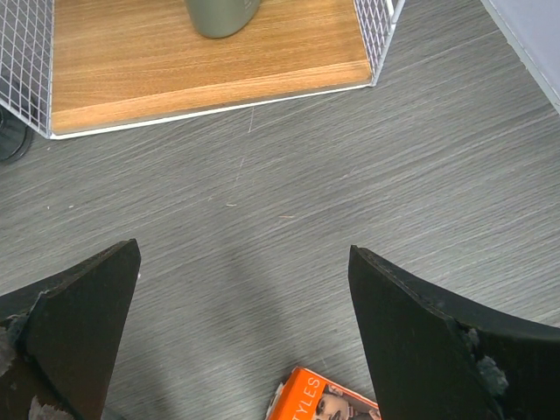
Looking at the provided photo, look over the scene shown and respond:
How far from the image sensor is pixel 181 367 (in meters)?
0.285

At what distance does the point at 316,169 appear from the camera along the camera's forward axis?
0.324 metres

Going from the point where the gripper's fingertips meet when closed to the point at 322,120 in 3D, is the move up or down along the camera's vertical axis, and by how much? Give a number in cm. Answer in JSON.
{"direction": "up", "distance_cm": 9.6}

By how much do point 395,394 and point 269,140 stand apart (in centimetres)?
25.5

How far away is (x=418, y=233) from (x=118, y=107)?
11.01 inches

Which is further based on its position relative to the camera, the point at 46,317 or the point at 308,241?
the point at 308,241

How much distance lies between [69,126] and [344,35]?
0.857 ft

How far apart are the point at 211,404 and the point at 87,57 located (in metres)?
0.327

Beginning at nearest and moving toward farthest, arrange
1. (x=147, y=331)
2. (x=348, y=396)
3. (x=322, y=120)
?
(x=348, y=396) < (x=147, y=331) < (x=322, y=120)

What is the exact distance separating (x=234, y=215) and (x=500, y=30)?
0.954ft

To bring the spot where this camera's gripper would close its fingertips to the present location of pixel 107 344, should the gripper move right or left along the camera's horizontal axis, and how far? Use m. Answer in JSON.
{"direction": "left", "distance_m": 0.039}

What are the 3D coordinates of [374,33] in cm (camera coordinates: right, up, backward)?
(7.8, 14.7, -32.1)

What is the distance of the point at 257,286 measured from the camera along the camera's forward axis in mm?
300

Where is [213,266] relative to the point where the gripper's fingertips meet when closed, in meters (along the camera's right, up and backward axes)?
(-0.039, -0.029, -0.156)

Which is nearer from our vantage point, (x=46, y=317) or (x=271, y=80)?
(x=46, y=317)

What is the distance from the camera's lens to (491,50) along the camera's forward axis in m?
0.349

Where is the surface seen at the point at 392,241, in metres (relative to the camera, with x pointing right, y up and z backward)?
(0.088, -0.025, -0.307)

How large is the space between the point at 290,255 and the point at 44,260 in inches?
8.33

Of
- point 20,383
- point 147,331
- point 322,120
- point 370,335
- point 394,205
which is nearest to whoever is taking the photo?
point 20,383

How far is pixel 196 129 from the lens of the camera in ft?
1.104

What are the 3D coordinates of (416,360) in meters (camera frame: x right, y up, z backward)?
(0.033, -0.036, -0.093)

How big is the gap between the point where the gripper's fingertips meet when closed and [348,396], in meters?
0.164

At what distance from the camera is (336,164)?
325mm

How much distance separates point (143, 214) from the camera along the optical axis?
0.317 metres

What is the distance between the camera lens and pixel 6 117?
0.324 metres

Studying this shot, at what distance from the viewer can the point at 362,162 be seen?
0.325 meters
